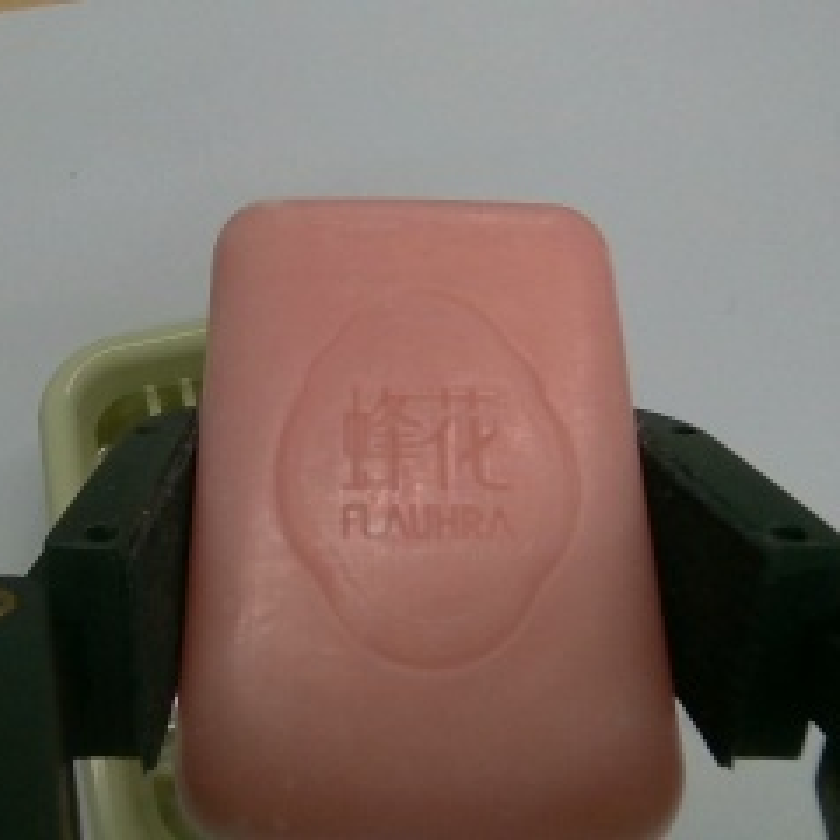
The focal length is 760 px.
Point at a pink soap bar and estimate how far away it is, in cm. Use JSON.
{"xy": [425, 673], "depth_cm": 7.4}
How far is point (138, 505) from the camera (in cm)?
7.5
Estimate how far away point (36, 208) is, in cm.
24.2
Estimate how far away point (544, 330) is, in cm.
8.8
